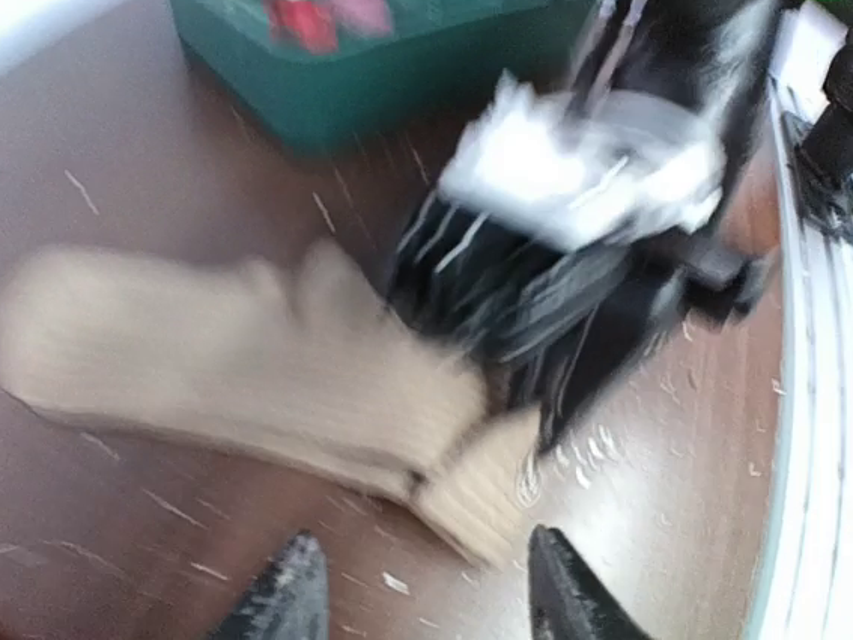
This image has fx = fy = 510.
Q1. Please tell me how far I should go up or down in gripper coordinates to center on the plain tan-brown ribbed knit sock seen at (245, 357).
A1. Down by 1.1 in

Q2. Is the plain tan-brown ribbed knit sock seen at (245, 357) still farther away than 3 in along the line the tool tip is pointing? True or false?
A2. True

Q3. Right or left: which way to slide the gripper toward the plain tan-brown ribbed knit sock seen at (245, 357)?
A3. Left

